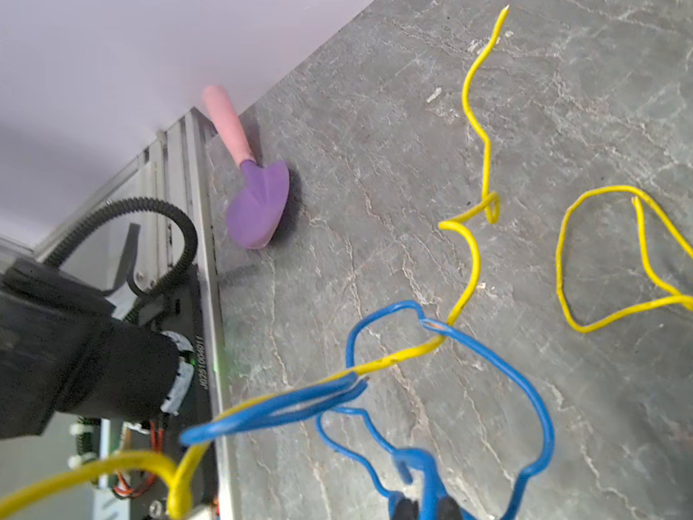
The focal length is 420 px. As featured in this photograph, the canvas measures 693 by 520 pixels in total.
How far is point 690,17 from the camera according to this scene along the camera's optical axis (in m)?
0.22

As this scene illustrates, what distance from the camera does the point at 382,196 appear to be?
0.31 meters

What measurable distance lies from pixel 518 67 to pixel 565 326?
0.18m

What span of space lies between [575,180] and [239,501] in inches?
10.84

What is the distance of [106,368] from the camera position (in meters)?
0.29

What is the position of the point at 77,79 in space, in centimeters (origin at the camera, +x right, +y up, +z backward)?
(-26.7, 17.1, -49.8)

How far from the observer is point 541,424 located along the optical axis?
180mm

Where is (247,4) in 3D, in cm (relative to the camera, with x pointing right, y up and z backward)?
(-9.2, 23.6, -45.5)

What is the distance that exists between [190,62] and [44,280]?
1.026 feet

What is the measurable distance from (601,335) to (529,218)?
7.7 cm

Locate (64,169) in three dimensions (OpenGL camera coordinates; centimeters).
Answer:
(-31.9, 9.6, -56.6)

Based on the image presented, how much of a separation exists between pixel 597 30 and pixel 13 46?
51.6 cm

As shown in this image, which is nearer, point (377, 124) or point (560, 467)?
point (560, 467)

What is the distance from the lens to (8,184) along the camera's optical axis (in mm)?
568

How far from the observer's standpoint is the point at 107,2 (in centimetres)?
45.0

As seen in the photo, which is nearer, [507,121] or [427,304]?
[427,304]

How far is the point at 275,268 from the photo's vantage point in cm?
34.5

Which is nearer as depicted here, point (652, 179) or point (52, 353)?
point (652, 179)

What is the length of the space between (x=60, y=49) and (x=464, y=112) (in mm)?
408

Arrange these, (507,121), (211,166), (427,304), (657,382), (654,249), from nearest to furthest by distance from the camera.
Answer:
(657,382) → (654,249) → (427,304) → (507,121) → (211,166)

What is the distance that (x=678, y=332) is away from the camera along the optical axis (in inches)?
6.42

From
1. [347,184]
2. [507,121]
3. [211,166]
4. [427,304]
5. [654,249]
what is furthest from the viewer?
[211,166]

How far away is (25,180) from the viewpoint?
56.8 centimetres
